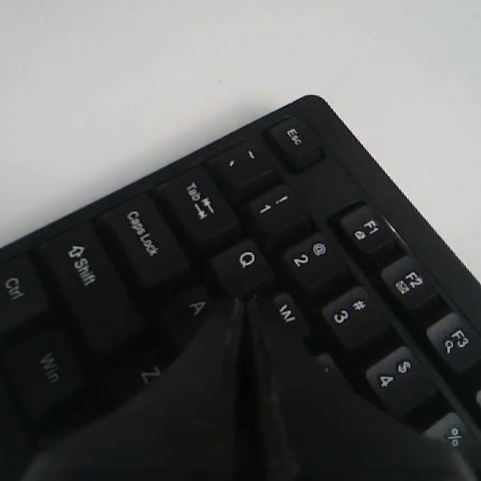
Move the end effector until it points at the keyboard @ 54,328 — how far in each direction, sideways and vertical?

Left by 50 mm, up by 1 mm

